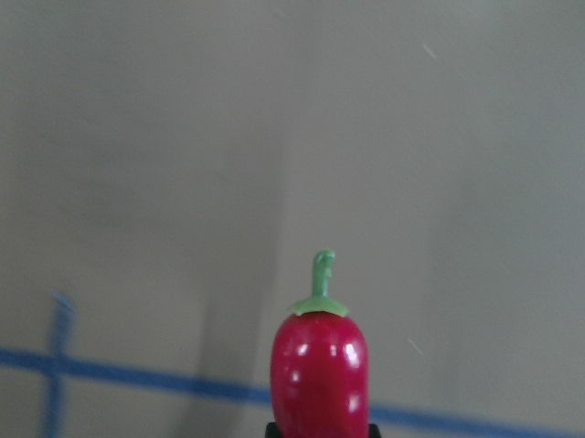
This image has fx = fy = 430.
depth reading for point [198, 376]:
22.6 centimeters.
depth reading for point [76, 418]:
22.5 centimeters.
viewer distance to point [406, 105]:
23.5 centimeters.
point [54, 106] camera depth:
22.7 centimeters.
